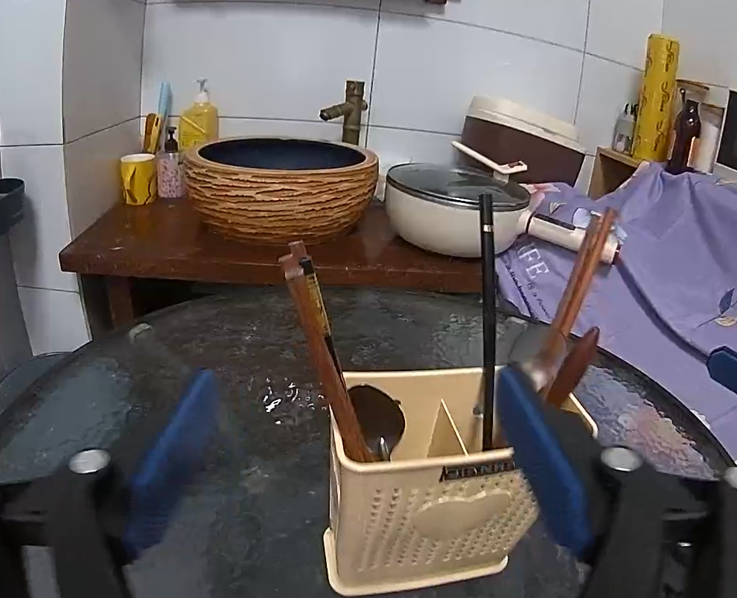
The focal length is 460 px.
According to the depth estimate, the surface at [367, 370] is 0.52 m from the camera.
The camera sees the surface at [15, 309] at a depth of 0.76 m.
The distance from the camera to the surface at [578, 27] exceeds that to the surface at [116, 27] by 0.27 m.
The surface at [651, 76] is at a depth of 0.94 m.
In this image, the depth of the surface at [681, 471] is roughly 0.38 m.
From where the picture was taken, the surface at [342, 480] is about 0.21 m away.
